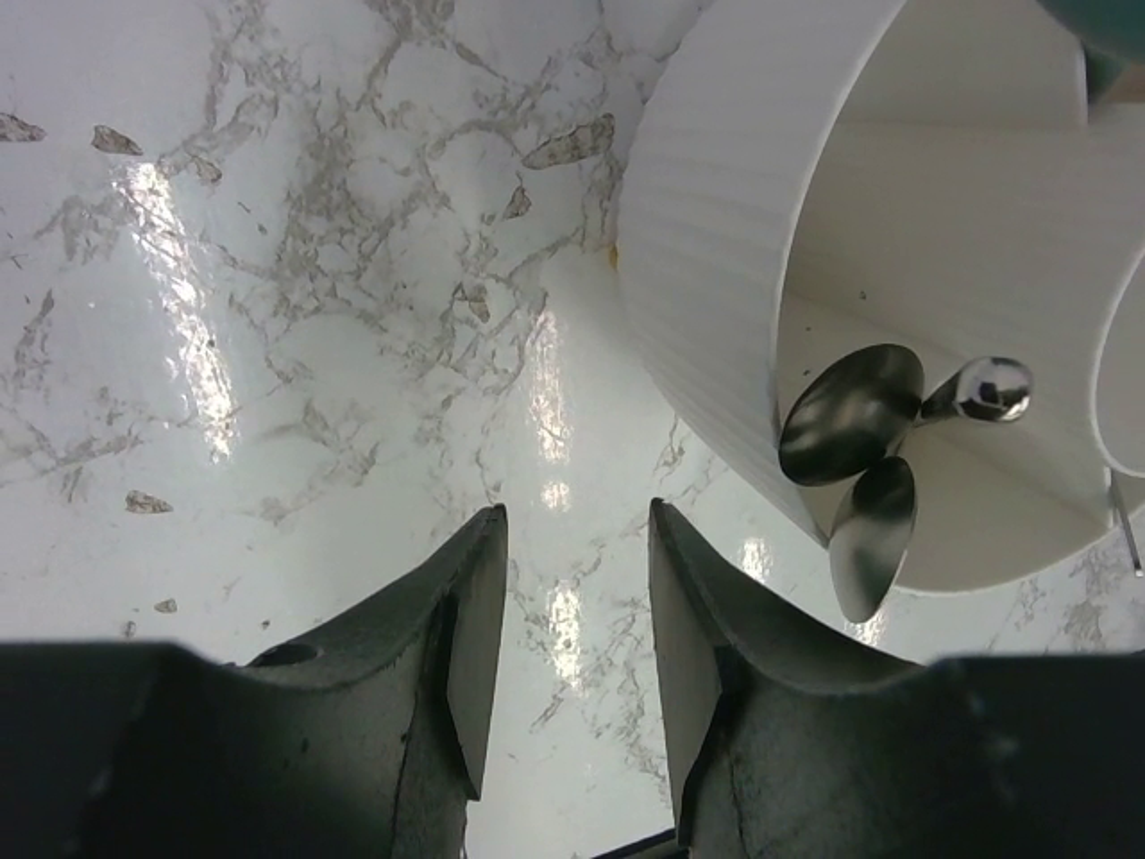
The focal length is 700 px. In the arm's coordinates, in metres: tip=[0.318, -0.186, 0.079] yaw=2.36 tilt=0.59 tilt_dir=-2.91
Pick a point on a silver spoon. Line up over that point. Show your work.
Silver spoon: at (872, 528)
Where the gripper would land: (499, 412)
Offset right in the image ≈ 0.040 m
Offset up in the image ≈ 0.012 m, ignoring height (the point only appears below the landing spot because of the viewpoint)
Image right, in the arm's axes = (cos(yaw), sin(yaw)) = (cos(2.36), sin(2.36)) = (-0.710, 0.704)
Image up, in the arm's axes = (-sin(yaw), cos(yaw)) = (-0.704, -0.710)
Move = offset right × image right + offset up × image up = 0.040 × (-0.710, 0.704) + 0.012 × (-0.704, -0.710) = (-0.037, 0.020) m
Goal = tip + move = (0.318, -0.186) + (-0.037, 0.020) = (0.281, -0.166) m
Distance to move = √((-0.037)² + 0.020²) = 0.042 m
Lined up before moving (within 0.02 m)? 0.042 ≥ 0.02, so no
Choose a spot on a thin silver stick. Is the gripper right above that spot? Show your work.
Thin silver stick: at (1115, 487)
Where the gripper would land: (499, 412)
Offset right in the image ≈ 0.129 m
Offset up in the image ≈ -0.003 m
Image right, in the arm's axes = (cos(yaw), sin(yaw)) = (cos(2.36), sin(2.36)) = (-0.710, 0.704)
Image up, in the arm's axes = (-sin(yaw), cos(yaw)) = (-0.704, -0.710)
Move = offset right × image right + offset up × image up = 0.129 × (-0.710, 0.704) + (-0.003) × (-0.704, -0.710) = (-0.089, 0.093) m
Goal = tip + move = (0.318, -0.186) + (-0.089, 0.093) = (0.229, -0.093) m
Distance to move = √((-0.089)² + 0.093²) = 0.129 m
Lined up (within 0.02 m)? 0.129 ≥ 0.02, so no
